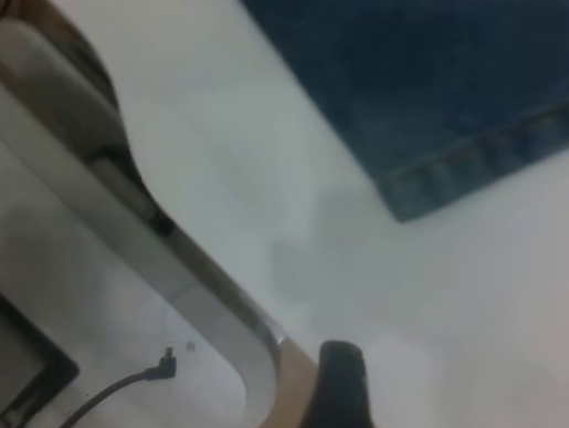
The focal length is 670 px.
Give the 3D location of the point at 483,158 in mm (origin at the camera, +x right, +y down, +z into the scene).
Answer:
(74, -21, 253)

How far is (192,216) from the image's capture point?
27.5 centimetres

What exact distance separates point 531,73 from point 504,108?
1.5cm

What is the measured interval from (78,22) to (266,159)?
0.090m

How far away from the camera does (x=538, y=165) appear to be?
0.250 meters

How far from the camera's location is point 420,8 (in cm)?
24.2

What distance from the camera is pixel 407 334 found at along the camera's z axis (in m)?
0.277

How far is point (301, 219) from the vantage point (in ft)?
0.882

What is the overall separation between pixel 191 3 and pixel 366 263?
0.121 meters

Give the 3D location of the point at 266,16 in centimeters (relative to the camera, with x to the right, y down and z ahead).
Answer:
(-0.7, -7.4, 25.0)

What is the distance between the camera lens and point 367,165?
0.259 meters

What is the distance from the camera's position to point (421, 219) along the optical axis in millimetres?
262

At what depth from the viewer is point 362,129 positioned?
25.6 centimetres

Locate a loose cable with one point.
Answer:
(115, 387)

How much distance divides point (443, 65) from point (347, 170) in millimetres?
52
